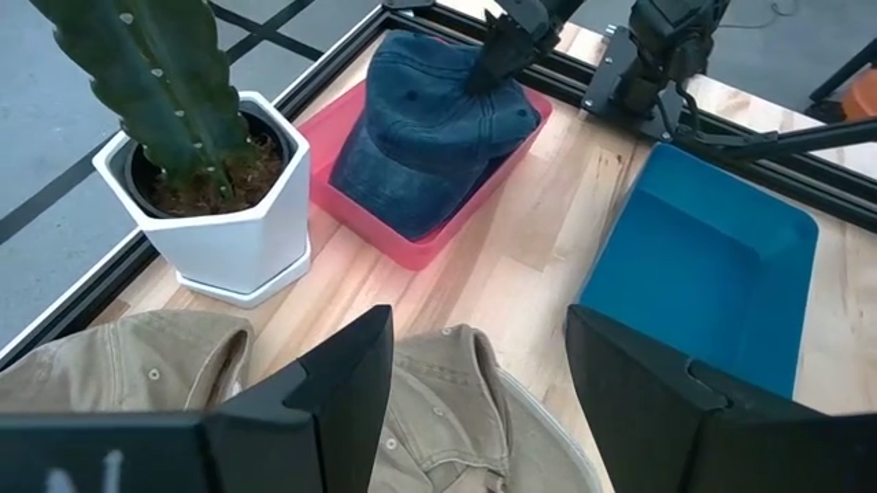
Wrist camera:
The pink tray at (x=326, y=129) within 700 mm of the fingers' ends? (yes/no)

yes

The hat at (x=433, y=137), relative to the gripper: left side or right side?

left

How far should the fingers shift up or down, in the wrist frame, to be in line with the cloth at (x=473, y=438) in millimeters?

down 210 mm

Would the hat at (x=433, y=137) remain out ahead of the end effector after it moves 400 mm forward? (yes/no)

no

camera view, up or down, to get the fingers pointed at the hat at (x=433, y=137)

up

